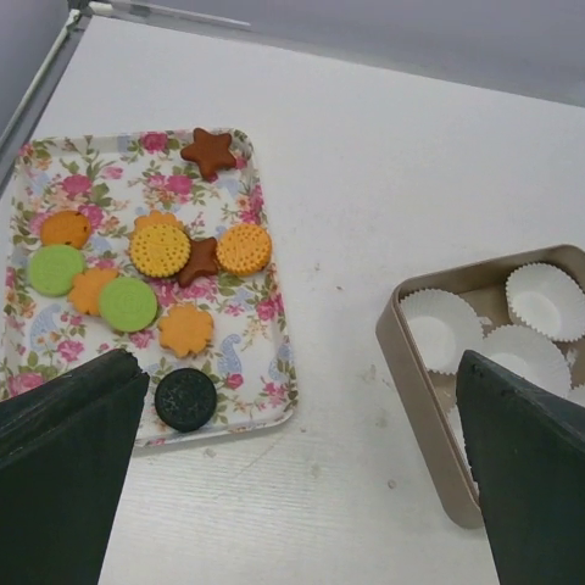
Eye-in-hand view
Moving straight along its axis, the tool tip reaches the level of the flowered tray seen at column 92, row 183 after 30.3 centimetres.
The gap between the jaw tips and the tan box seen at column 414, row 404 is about 27.0 centimetres.
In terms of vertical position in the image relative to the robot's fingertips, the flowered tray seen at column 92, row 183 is further up.
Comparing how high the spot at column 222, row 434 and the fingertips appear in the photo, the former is lower.
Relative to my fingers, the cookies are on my left.
